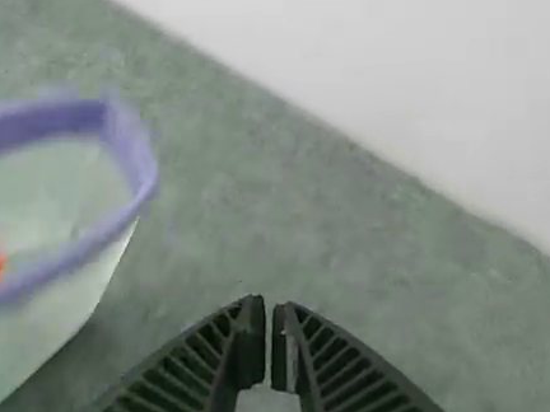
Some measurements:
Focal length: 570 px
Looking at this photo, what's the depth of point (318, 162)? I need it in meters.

It's roughly 0.426 m from the lens.

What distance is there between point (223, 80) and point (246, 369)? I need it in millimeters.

Somewhere around 352 mm.

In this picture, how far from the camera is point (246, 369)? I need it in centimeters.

Somewhere near 11.6 cm.

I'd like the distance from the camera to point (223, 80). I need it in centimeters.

Its depth is about 44.2 cm.

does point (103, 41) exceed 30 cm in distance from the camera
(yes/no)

yes

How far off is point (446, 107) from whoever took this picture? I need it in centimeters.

The camera is 38.9 cm from point (446, 107).

